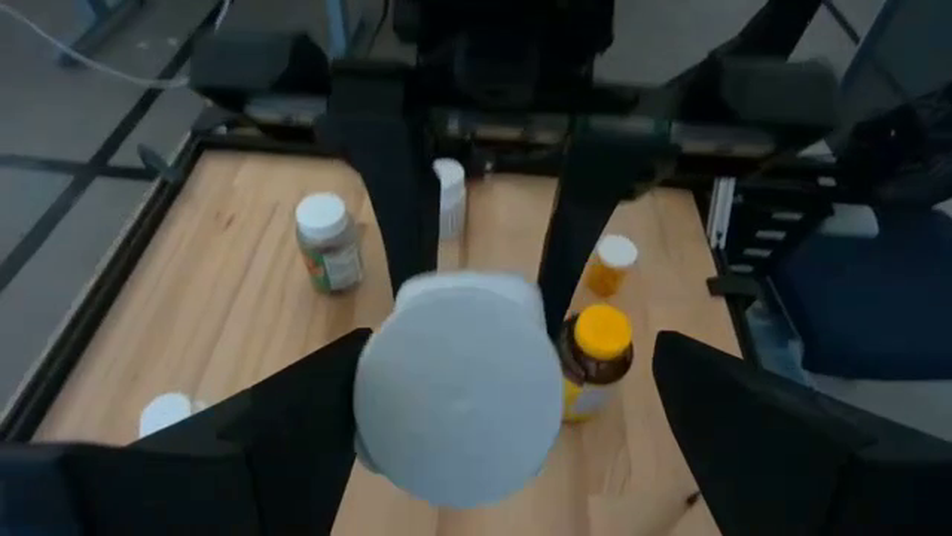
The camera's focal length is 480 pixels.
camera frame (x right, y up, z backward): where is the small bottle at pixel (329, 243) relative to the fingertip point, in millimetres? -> (-165, 49, -389)
